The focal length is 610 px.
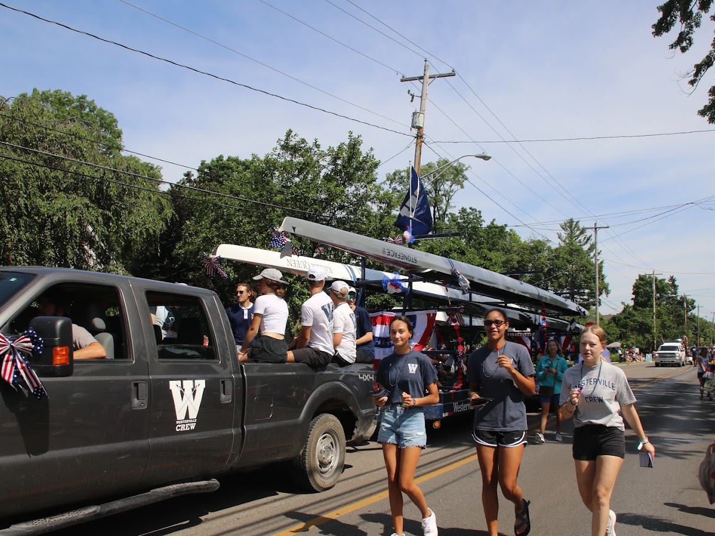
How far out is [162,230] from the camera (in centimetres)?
2251

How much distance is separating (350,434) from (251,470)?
5.36ft

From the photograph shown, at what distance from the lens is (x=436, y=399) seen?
15.7ft

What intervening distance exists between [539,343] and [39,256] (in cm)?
1464

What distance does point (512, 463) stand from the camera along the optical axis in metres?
4.56

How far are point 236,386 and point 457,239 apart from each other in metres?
32.5

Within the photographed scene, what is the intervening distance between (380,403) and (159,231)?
18.3m

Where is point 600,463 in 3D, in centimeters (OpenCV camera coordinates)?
(172, 138, 427)

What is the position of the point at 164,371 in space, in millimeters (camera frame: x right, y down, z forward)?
(-1458, 779, 4610)

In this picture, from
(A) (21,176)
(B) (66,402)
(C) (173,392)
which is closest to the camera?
(B) (66,402)

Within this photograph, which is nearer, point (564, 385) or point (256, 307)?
point (564, 385)

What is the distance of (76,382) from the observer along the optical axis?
13.1ft

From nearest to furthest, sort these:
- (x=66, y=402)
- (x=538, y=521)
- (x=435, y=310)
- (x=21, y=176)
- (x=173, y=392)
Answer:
(x=66, y=402) < (x=173, y=392) < (x=538, y=521) < (x=435, y=310) < (x=21, y=176)

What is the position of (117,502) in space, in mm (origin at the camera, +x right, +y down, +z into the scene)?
(-1646, 1610, 4207)

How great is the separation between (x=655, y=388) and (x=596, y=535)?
22645 mm

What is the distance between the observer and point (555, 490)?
22.1 feet

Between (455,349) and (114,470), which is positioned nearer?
(114,470)

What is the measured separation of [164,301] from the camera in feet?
17.0

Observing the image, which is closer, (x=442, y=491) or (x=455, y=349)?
(x=442, y=491)

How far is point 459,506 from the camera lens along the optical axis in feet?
19.5

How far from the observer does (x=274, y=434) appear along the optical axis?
5.50 meters

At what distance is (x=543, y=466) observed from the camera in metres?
8.06

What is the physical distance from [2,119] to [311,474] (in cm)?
1562
